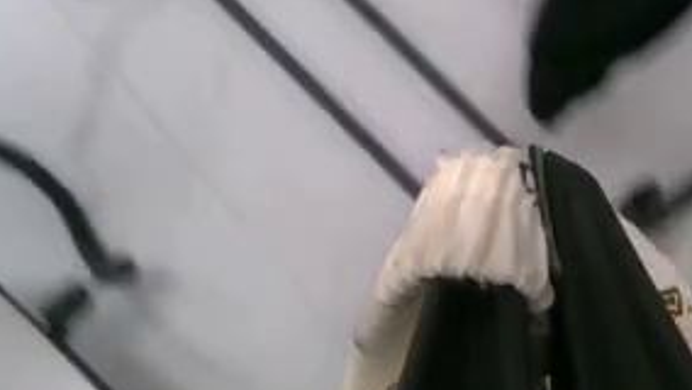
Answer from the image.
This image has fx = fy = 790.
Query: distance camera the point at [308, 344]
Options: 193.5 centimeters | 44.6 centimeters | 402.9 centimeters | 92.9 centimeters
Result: 92.9 centimeters
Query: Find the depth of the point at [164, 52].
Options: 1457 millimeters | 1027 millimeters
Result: 1027 millimeters
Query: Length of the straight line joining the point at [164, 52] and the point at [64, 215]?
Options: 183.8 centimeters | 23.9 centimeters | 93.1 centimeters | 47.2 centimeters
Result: 23.9 centimeters
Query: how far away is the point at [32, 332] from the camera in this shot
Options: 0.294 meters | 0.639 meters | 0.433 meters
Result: 0.639 meters
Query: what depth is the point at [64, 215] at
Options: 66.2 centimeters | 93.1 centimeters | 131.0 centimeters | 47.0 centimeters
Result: 93.1 centimeters
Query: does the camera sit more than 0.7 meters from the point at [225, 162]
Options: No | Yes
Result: Yes
